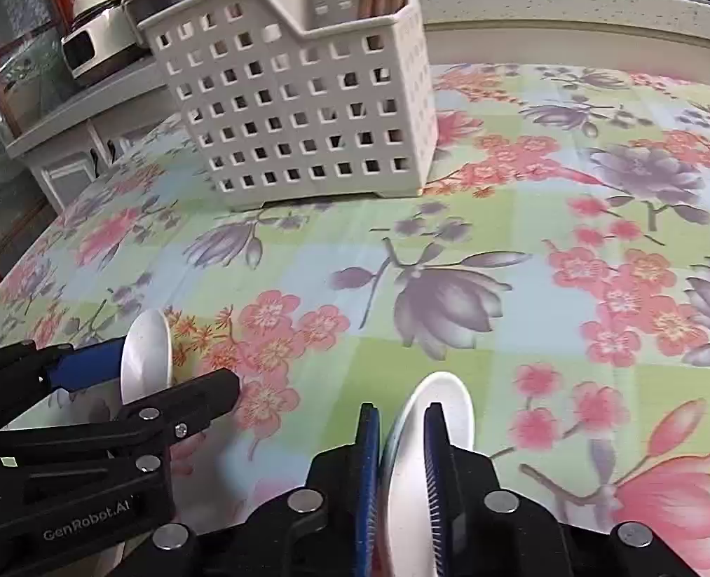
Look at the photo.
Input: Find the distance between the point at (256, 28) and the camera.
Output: 0.192m
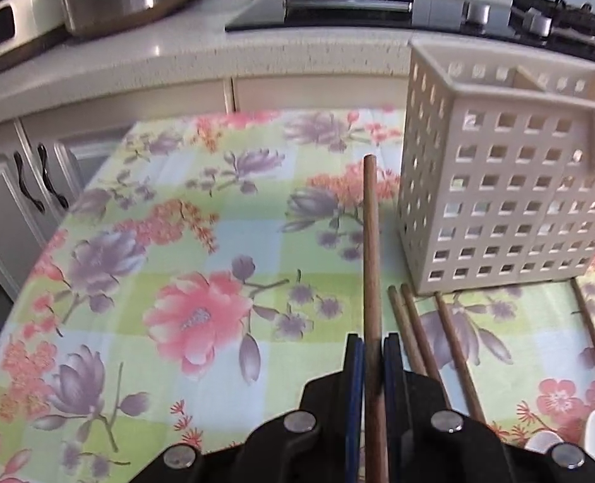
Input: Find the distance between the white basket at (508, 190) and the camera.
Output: 0.186m
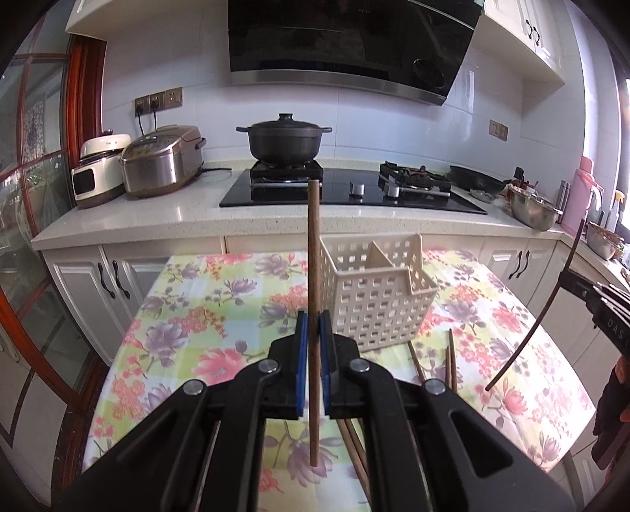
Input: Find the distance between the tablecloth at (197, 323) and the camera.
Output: 0.355m
